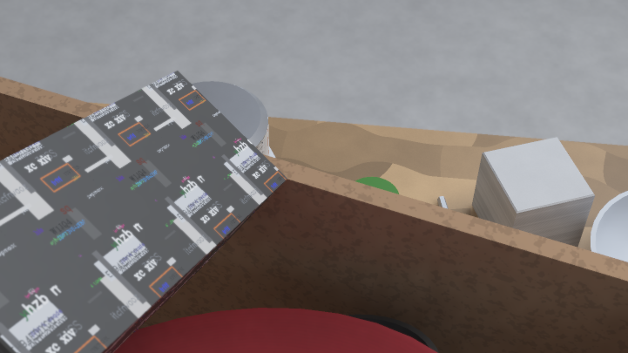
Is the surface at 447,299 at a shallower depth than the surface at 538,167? yes
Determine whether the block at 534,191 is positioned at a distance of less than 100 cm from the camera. yes
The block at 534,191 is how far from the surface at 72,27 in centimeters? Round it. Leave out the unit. 150
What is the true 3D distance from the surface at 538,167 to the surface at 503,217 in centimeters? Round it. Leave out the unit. 4
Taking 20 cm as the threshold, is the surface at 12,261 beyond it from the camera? yes
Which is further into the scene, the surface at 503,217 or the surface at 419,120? surface at 419,120
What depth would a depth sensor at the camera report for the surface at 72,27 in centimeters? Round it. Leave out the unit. 193
